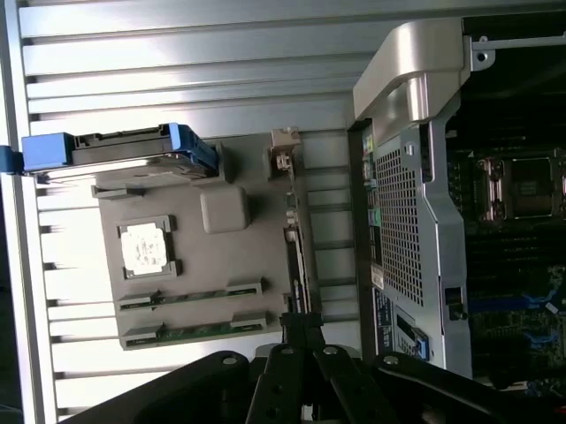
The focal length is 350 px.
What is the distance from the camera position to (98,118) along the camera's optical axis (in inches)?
14.45

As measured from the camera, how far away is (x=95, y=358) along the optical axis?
1.219 ft

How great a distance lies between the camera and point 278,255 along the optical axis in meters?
0.360

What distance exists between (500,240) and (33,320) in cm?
50.0

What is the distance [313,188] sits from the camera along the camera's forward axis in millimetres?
370

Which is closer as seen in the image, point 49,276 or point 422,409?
point 422,409

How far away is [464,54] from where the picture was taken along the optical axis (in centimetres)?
20.2

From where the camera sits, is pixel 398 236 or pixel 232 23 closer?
pixel 398 236

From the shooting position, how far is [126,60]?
14.39 inches

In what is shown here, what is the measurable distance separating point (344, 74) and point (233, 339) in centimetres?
30.4

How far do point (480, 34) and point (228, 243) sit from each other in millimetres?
270

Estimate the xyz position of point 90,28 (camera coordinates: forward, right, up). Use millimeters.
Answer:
(364, -202, 199)

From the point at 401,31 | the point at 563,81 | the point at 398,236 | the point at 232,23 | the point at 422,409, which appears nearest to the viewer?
the point at 422,409

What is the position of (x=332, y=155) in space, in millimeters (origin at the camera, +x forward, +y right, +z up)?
(369, 54, 65)

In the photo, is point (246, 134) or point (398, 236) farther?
point (246, 134)

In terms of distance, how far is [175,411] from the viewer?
3.29 inches

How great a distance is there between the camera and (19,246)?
0.368m

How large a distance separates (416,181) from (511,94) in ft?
0.680

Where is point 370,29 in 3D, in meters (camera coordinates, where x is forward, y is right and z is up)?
(0.365, 0.094, 0.198)

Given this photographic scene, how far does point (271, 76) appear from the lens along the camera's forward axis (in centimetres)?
36.7

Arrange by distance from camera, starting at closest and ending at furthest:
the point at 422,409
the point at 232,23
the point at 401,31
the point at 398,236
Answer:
the point at 422,409 < the point at 401,31 < the point at 398,236 < the point at 232,23

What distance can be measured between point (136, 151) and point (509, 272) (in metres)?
0.367

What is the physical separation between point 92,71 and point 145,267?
0.709 feet
